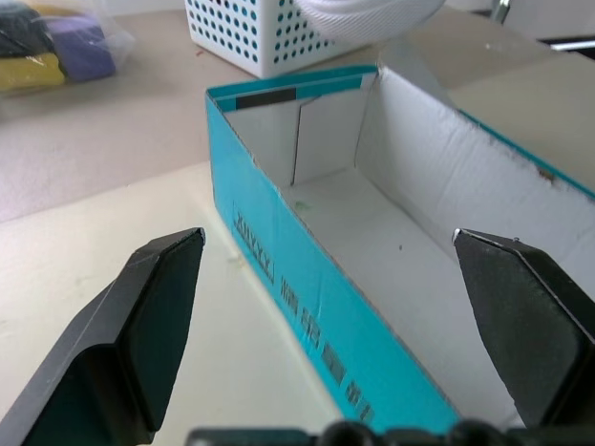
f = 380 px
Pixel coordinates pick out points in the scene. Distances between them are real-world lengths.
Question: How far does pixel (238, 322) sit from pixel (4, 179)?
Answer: They're about 22.1 cm apart.

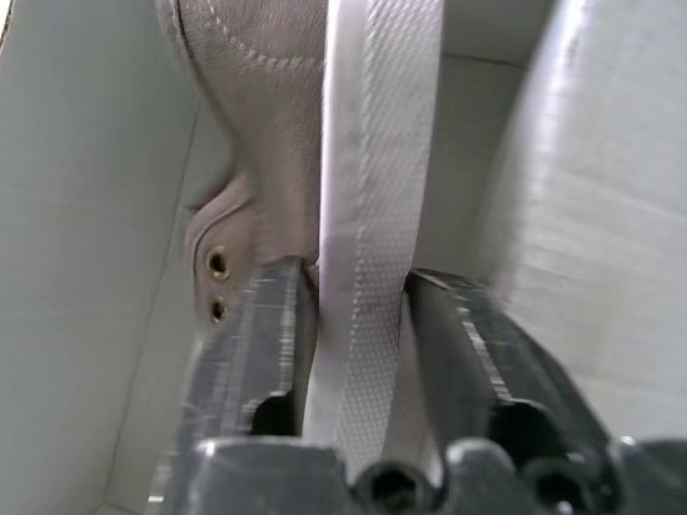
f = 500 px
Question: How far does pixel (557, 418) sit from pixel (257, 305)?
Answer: They're about 4.4 cm apart.

